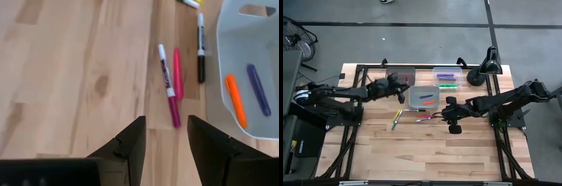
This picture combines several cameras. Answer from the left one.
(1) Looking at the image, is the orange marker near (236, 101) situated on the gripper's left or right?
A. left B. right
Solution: B
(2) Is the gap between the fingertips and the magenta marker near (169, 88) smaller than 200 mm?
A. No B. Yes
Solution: B
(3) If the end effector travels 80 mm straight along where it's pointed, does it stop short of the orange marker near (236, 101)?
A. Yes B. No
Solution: A
